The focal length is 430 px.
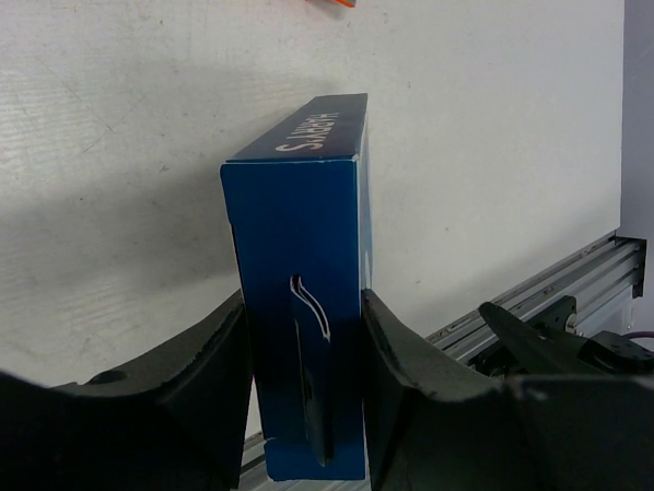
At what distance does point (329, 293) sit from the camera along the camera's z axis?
4.66 inches

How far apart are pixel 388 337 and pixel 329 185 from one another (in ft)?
0.128

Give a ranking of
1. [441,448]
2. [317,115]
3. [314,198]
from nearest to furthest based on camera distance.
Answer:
[441,448] → [314,198] → [317,115]

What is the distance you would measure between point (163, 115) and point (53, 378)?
0.508ft

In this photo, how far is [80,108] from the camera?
0.217m

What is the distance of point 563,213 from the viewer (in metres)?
0.518

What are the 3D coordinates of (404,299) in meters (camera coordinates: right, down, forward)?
(0.067, 0.046, 0.374)

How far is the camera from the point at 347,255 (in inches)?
4.46

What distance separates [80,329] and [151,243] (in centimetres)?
5.9

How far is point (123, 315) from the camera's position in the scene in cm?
24.2

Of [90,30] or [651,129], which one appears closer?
[90,30]

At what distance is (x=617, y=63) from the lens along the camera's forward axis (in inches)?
21.61

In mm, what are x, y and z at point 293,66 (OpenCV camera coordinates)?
(-22, -119, 284)

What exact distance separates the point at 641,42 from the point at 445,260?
48.0 centimetres

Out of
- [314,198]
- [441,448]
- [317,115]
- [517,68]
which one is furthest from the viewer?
[517,68]

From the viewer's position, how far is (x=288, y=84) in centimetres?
28.4

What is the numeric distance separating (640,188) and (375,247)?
0.530 meters

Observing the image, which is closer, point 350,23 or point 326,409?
point 326,409

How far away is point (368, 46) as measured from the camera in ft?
1.041

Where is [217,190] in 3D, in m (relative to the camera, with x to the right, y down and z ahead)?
(-0.068, -0.034, 0.265)

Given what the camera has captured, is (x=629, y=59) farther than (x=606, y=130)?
Yes

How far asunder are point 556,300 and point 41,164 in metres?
0.549

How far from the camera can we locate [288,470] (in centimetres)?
14.6
